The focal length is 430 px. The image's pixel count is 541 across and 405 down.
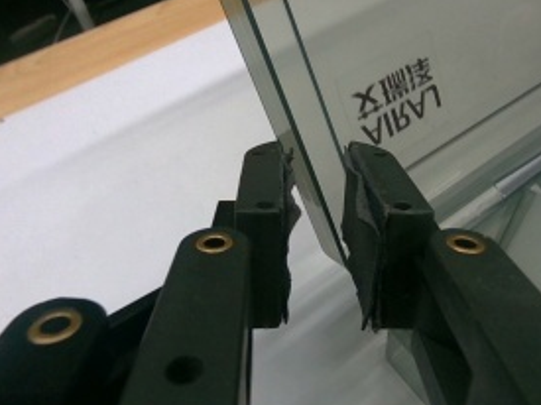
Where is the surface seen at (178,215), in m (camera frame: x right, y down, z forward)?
(-0.036, 0.005, 0.170)

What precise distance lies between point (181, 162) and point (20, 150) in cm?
8.3

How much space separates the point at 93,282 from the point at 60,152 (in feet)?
0.26

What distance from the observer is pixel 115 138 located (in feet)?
0.67

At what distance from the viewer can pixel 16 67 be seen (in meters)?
0.29

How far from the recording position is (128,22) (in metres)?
0.32

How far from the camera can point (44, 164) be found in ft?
0.65

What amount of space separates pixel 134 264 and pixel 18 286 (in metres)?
0.04

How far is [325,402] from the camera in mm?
120

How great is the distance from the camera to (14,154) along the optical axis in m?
0.21

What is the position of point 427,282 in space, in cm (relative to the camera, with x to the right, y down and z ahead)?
(2.8, 1.4, 7.4)

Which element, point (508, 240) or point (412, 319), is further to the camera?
point (508, 240)

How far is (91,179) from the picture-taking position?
0.19 m

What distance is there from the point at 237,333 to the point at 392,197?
0.04 metres

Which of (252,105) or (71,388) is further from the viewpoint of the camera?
(252,105)

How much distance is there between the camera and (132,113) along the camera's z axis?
0.707 feet

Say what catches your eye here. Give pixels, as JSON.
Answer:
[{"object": "lid", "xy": [480, 50]}]

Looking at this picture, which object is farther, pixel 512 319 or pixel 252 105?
pixel 252 105
